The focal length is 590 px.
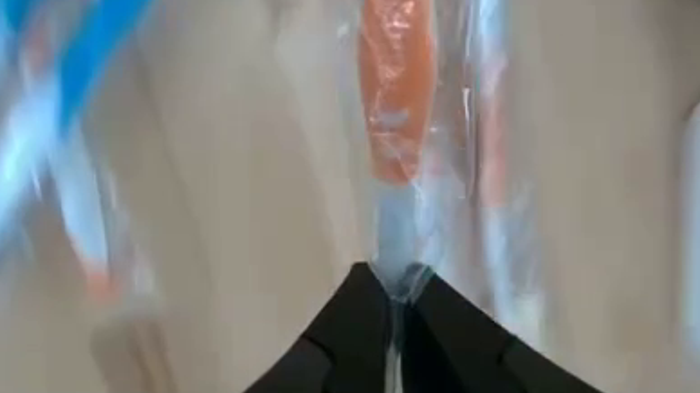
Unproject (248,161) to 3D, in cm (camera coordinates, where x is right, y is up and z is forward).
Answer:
(-3.4, 1.2, 19.5)

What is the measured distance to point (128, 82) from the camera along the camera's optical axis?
0.595 feet

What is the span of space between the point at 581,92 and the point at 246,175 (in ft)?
0.442

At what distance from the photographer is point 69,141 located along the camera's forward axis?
0.166m

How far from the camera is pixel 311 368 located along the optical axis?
0.067 meters

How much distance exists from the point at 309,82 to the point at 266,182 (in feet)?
0.122

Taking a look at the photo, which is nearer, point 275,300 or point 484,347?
point 484,347

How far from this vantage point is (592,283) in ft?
0.802

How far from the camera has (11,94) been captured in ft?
0.533

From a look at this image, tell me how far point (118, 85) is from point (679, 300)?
0.800 feet

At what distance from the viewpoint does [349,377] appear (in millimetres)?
64

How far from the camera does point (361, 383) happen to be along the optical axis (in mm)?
64

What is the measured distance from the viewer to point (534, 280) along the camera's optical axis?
235 millimetres

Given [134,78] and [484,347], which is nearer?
[484,347]

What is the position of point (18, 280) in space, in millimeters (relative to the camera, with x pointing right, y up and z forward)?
(-103, -26, 179)

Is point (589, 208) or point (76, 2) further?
point (589, 208)

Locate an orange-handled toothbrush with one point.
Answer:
[401,60]

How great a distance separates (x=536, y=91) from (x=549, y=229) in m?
0.055
